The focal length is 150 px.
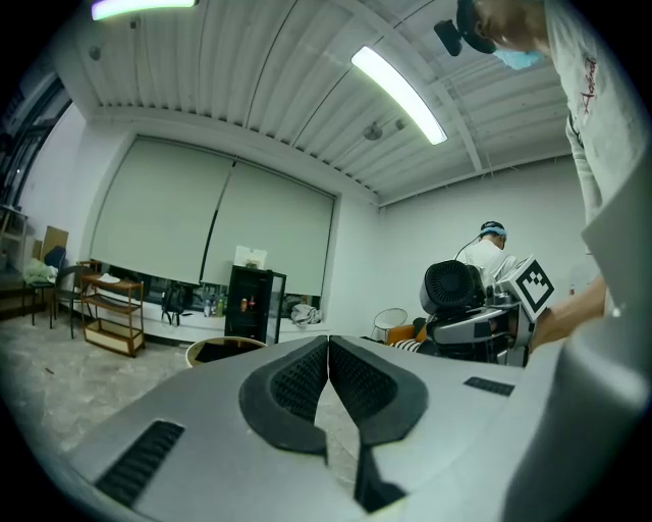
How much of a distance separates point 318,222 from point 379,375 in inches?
103.96

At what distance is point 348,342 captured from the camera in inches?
3.70

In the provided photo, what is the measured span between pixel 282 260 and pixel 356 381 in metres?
2.253

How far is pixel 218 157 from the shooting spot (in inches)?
67.50

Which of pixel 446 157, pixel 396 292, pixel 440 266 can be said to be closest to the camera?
pixel 440 266

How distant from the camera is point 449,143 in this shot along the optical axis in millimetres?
1458

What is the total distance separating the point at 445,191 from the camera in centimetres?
213.9

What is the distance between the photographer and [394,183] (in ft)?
8.656

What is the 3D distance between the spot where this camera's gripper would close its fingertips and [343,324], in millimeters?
2632

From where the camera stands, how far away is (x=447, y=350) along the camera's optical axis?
0.164 m

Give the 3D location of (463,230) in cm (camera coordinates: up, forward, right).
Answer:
(42.5, 186.6, 200.9)

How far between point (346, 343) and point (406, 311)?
9.038 feet

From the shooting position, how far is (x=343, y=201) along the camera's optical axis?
268.6 centimetres

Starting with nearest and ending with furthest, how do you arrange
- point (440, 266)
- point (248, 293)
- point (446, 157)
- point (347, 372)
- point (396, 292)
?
point (347, 372)
point (440, 266)
point (248, 293)
point (446, 157)
point (396, 292)

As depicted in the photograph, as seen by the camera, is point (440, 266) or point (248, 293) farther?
point (248, 293)

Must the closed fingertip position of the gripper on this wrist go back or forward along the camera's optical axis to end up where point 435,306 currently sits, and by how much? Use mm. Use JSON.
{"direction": "forward", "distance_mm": 71}

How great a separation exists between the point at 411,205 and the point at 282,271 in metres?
2.605

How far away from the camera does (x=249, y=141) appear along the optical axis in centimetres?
171.6

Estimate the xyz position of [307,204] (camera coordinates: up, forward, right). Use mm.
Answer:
(925, 2498, -369)

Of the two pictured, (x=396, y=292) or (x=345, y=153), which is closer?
(x=345, y=153)

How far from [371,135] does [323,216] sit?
1.542m

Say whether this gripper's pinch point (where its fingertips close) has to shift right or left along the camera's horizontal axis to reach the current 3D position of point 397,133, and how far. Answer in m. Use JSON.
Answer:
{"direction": "right", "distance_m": 0.884}

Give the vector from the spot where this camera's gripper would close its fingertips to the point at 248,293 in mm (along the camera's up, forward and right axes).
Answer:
(-306, 1393, -866)

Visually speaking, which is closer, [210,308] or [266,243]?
[210,308]

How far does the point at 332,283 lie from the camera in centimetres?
243.3

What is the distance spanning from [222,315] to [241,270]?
830 millimetres

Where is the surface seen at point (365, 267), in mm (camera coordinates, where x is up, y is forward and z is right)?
(-159, 2860, 683)
